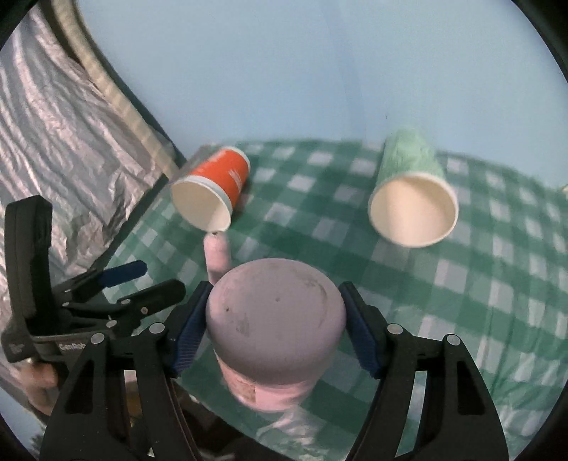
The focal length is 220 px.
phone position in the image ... not in frame
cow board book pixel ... not visible
